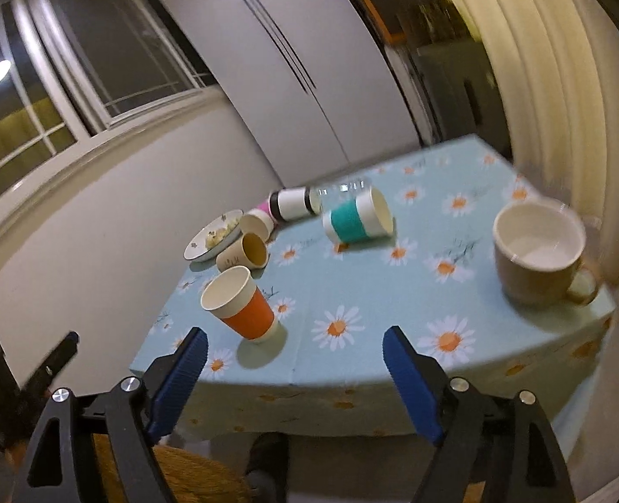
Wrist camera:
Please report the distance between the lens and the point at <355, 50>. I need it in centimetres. Looks like 121.6 cm.
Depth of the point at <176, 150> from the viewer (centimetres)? That's 107.1 cm.
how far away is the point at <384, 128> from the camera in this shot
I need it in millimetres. The depth is 1510 mm.
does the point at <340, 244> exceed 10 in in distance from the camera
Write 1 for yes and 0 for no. 1
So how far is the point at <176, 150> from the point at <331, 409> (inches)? Roughly 47.8 in.
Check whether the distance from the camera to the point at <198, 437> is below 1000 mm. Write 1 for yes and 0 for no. 1
